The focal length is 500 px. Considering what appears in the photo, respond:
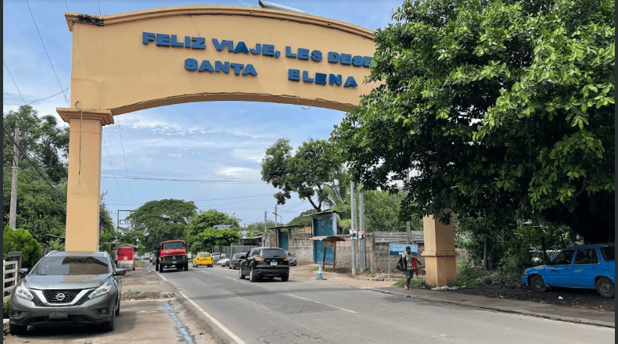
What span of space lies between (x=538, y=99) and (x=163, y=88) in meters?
11.2

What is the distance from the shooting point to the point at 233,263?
43125 millimetres

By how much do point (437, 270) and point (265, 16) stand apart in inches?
447

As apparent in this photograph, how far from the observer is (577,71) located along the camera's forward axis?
9562mm

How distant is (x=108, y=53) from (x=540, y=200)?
1321 centimetres

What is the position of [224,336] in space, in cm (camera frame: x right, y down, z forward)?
(-161, 313, 959)

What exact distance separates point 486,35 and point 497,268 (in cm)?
1468

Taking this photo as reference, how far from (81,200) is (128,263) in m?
33.9

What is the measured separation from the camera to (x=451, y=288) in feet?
61.6

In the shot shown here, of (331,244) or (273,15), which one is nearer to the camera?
(273,15)

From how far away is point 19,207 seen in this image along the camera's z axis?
34031 mm

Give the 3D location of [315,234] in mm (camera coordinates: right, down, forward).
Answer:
(620, 5795, 47031)

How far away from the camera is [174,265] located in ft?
133

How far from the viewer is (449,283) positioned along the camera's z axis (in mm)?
19594

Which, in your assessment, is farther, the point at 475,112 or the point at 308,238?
the point at 308,238

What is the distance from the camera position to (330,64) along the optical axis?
18.2 meters

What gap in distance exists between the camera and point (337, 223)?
40.9 m

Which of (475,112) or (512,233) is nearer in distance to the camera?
(475,112)

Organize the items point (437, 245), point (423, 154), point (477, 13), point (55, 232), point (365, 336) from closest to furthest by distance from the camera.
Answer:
point (365, 336), point (477, 13), point (423, 154), point (437, 245), point (55, 232)

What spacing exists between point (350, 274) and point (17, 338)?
23.3 metres

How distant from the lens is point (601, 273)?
14680 mm

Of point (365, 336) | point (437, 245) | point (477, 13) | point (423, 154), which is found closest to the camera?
point (365, 336)

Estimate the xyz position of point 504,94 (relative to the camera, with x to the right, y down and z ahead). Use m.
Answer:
(4.21, -1.66, 10.88)
